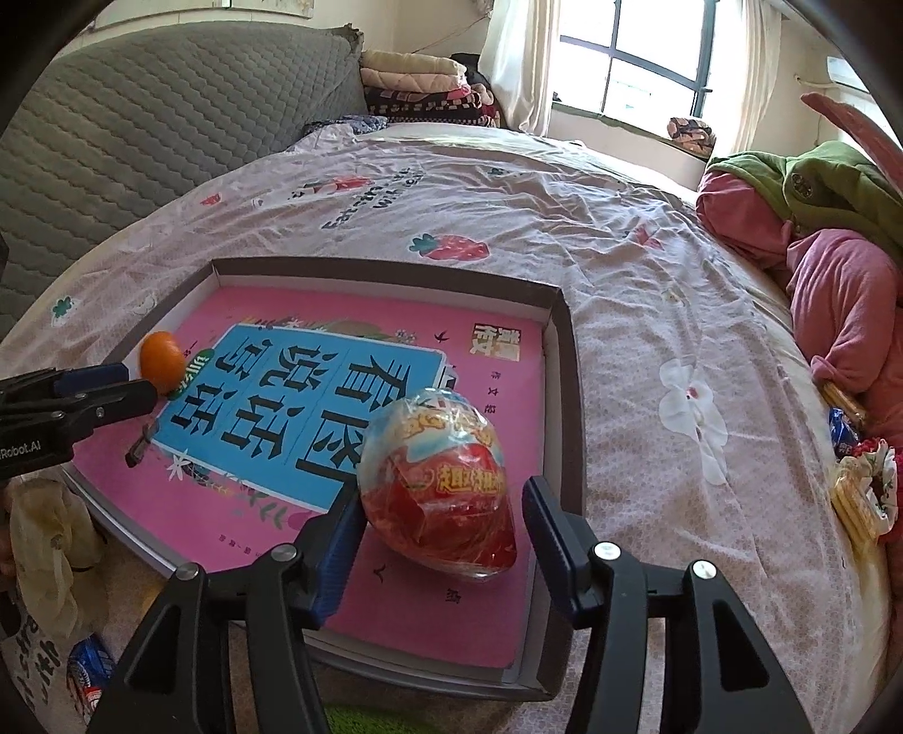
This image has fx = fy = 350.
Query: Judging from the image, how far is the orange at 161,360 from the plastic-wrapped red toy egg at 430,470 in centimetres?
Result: 18.7 cm.
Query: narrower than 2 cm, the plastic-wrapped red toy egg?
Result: No.
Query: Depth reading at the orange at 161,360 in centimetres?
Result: 15.9 cm.
